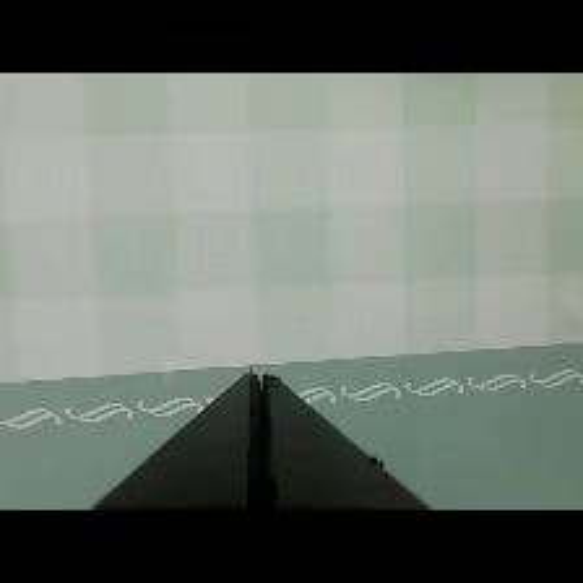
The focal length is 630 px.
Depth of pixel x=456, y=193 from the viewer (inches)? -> 12.7
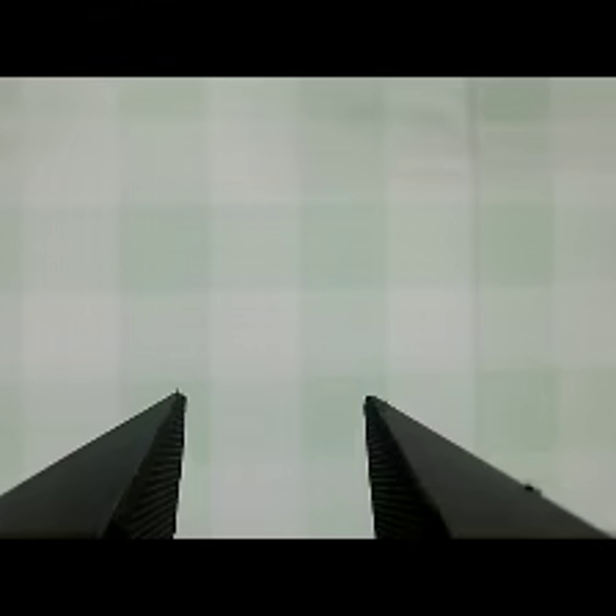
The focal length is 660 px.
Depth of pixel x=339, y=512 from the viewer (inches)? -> 11.5
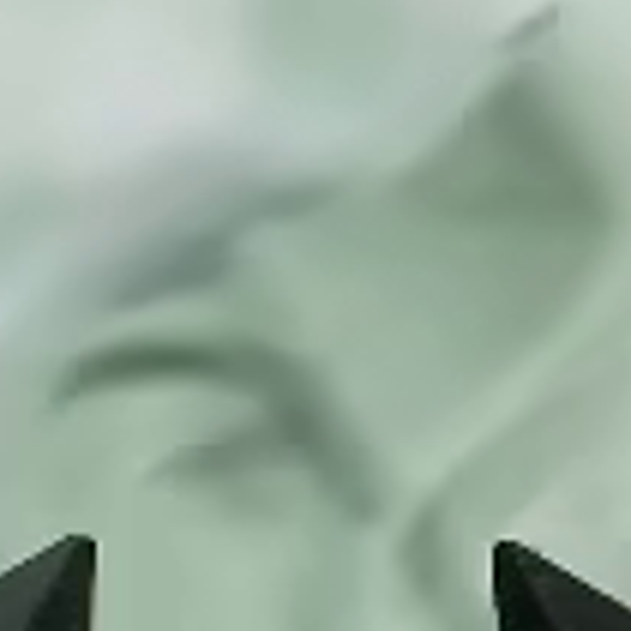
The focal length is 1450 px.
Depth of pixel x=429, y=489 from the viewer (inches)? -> 14.9
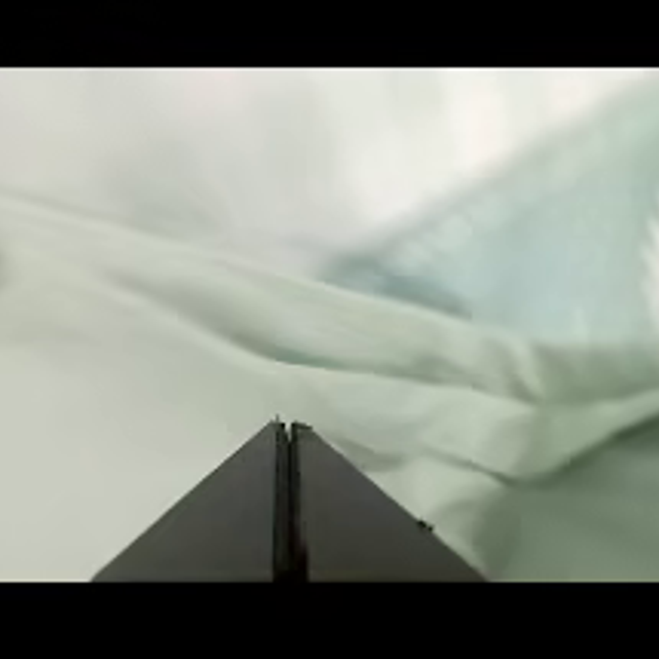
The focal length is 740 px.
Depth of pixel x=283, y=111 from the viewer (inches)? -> 13.5
